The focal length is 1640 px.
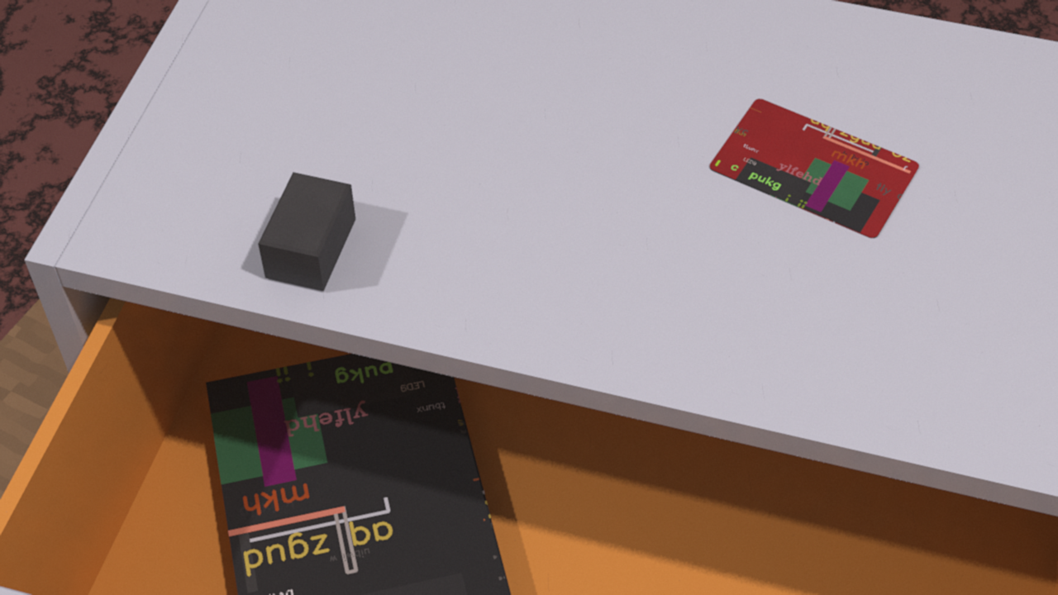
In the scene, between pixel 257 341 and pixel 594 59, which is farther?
pixel 257 341

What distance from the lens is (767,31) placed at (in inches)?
32.81

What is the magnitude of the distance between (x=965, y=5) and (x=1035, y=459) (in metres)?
2.043

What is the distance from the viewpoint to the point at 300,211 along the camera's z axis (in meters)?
0.726

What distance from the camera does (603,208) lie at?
2.500 feet

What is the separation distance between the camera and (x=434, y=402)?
0.865 metres

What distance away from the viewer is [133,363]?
2.658 feet

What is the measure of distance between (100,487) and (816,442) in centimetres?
35.1

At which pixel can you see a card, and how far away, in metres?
(815, 168), 0.776 metres

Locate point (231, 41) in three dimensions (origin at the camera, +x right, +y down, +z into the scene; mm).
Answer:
(-150, -129, 829)

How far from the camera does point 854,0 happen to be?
2.601 metres

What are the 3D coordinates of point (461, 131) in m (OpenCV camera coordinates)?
(-0.032, -0.080, 0.792)

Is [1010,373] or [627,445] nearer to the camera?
[1010,373]

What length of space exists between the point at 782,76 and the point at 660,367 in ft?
0.618

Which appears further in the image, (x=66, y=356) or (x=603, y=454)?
(x=603, y=454)

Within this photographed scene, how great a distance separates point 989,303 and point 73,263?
0.410m

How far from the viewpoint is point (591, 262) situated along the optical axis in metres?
0.743

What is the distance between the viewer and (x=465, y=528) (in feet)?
2.689
